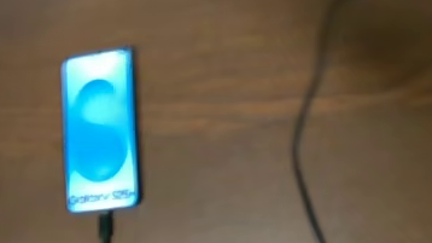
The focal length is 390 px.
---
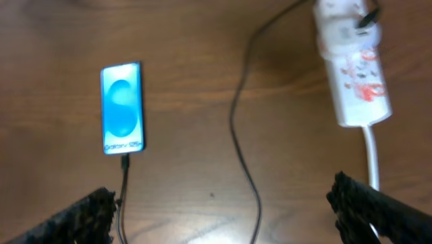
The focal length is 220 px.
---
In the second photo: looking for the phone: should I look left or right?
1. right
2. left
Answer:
2
